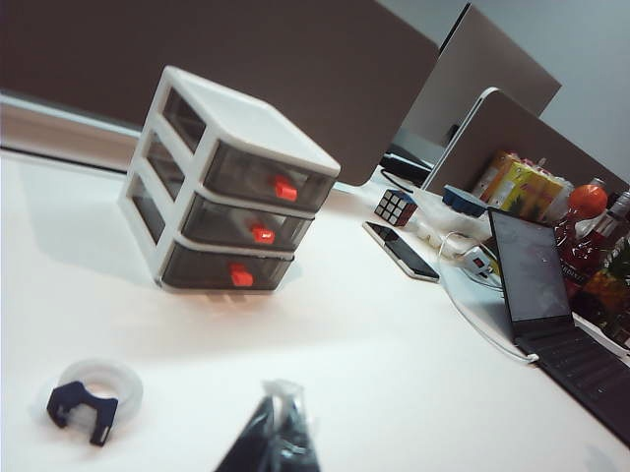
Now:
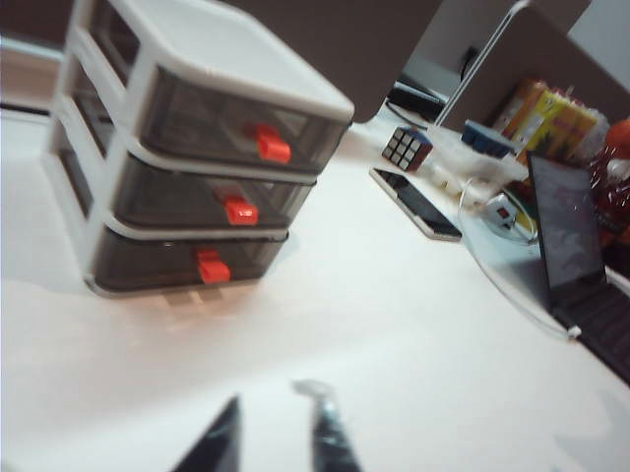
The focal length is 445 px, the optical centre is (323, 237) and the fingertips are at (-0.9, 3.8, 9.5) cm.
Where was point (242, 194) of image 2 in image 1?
[264, 224]
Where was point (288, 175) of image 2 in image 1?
[295, 211]
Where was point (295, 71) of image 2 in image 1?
[301, 142]
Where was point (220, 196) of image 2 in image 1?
[250, 224]
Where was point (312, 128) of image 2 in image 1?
[312, 181]
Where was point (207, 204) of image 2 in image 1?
[240, 229]
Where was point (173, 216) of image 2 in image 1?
[218, 236]
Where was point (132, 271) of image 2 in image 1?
[188, 274]
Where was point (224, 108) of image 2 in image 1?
[256, 166]
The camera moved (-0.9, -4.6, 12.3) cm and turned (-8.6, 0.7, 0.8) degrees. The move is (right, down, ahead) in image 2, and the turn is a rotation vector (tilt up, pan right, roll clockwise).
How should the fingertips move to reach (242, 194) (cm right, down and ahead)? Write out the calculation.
In image 1: (264, 224)
Lens distortion: small
Without the rotation = (264, 224) rotated by (8.6, -0.7, -0.8) degrees = (257, 157)
Shift in y = 157 - 194 = -37 px
Pixels from centre = 157 - 237 = -80 px
Depth = (focal length * move down - pixels from centre * move ahead) / shift = (445 * (-4.6) - (-80) * 12.3) / (-37) = (-2047 - (-984)) / (-37) = -1063 / (-37) = 28.7 cm
Right of the camera = (x - centre x) * depth / focal length = (242 - 323) * 28.7 / 445 = -5.2 cm
Down from the camera = (y - centre y) * depth / focal length = (194 - 237) * 28.7 / 445 = -2.8 cm
Offset = (right, down, depth) - fingertips = (-5.2, -2.8, 28.7) - (-0.9, 3.8, 9.5) = (-4.3, -6.6, 19.2) cm
Between the fingers? no
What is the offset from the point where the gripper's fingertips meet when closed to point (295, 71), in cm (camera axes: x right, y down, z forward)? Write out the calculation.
In image 1: (301, 142)
Lens distortion: small
Without the rotation = (301, 142) rotated by (8.6, -0.7, -0.8) degrees = (293, 70)
Shift in x = 293 - 295 = -2 px, too small to triangulate
Depth by eye: about 30.2 cm
Right of the camera = (x - centre x) * depth / focal length = (295 - 323) * 30.2 / 445 = -1.9 cm
Down from the camera = (y - centre y) * depth / focal length = (71 - 237) * 30.2 / 445 = -11.3 cm
Offset = (right, down, depth) - fingertips = (-1.9, -11.3, 30.2) - (-0.9, 3.8, 9.5) = (-1.0, -15.1, 20.7) cm
Between the fingers? no
